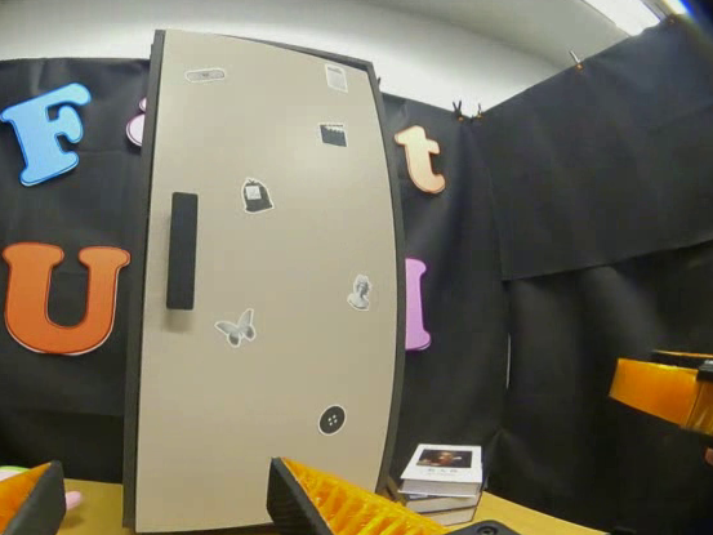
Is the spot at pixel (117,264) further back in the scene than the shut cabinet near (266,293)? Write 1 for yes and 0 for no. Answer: 1
